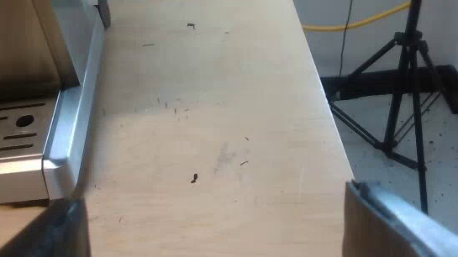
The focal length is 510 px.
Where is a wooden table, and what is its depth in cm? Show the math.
Location: (208, 108)
Edge pixels: (93, 141), (340, 142)
Apparent size = √((340 - 93)² + (142 - 141)²) = 247 px
True size ≈ 27.9 cm
Distance from the camera = focal length · true size / apparent size = 510 · 27.9 / 247 = 57.6 cm
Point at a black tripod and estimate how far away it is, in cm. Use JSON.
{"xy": [406, 68], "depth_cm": 128.4}
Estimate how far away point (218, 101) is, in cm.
63.0
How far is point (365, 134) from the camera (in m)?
1.521
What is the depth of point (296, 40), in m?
0.709
